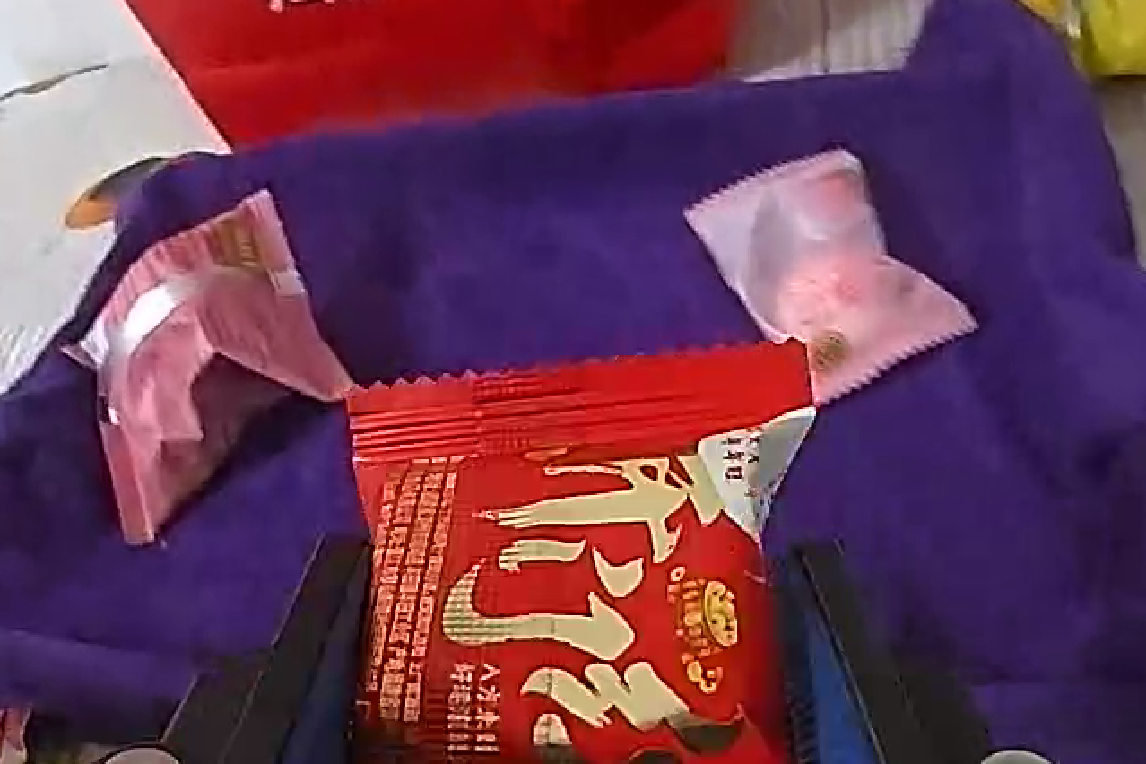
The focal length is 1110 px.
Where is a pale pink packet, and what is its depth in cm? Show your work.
Position in the image: (791, 234)
Edge pixels: (759, 322), (881, 231)
Size in pixels = √((881 - 759)² + (322 - 231)²) = 152 px
Real size ≈ 4.3 cm
Distance from the camera = focal length × real size / size in pixels = 1110 × 4.3 / 152 = 31.4 cm
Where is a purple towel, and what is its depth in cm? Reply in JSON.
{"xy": [1001, 492], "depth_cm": 25.5}
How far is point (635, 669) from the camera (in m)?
0.10
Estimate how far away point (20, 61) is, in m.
0.59
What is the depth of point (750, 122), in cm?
34.2
